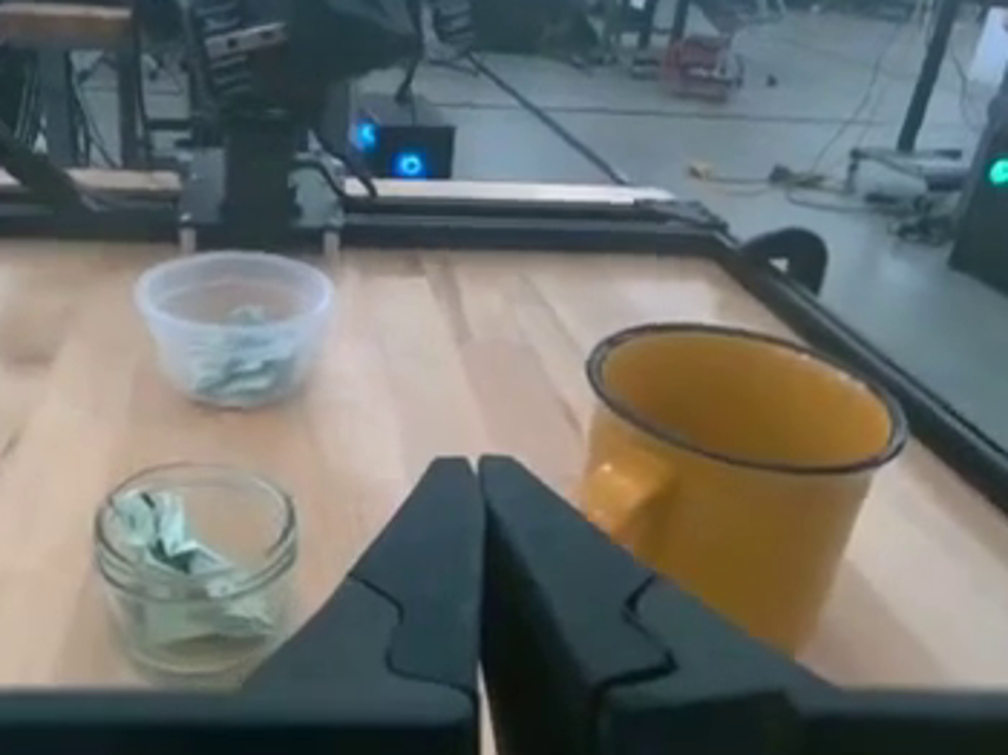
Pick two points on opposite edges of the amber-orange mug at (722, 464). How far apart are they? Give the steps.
Real size ≈ 9.4 cm
Opposite edges: (596, 402), (852, 528)
Apparent size = sqrt((852 - 596)^2 + (528 - 402)^2) = 285 px
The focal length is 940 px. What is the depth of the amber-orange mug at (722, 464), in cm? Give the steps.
Depth = focal length * real size / apparent size = 940 * 9.4 / 285 = 31.0 cm
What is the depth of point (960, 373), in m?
2.622
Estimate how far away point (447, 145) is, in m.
2.814
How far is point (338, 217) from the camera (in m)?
0.692
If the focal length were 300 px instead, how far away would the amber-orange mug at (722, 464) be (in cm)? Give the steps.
Depth = focal length * real size / apparent size = 300 * 9.4 / 285 = 9.9 cm
